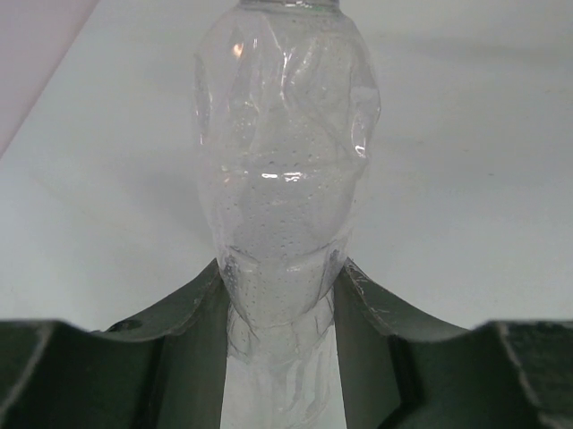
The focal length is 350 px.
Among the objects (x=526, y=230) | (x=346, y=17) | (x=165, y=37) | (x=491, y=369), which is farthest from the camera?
(x=165, y=37)

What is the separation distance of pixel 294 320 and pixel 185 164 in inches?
11.27

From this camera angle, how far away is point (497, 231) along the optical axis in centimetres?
22.9

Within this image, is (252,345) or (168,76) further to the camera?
(168,76)

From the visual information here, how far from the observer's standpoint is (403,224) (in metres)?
0.26

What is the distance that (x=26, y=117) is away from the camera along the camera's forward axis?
52.6cm

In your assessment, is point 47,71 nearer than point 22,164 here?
No

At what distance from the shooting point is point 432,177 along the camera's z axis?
257mm

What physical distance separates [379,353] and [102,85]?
52.2cm

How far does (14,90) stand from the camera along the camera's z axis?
519 millimetres

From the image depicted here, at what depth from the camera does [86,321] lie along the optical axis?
13.82 inches

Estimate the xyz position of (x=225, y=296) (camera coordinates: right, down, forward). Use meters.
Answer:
(-0.022, 0.027, 0.119)

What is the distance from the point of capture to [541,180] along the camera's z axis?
0.23 m

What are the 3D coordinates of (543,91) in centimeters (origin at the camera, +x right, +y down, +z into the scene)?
(17.8, -8.9, 24.4)

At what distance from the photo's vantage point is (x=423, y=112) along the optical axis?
0.28 metres

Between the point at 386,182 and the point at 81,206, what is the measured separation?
35.1cm

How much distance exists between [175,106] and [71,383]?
1.305 ft
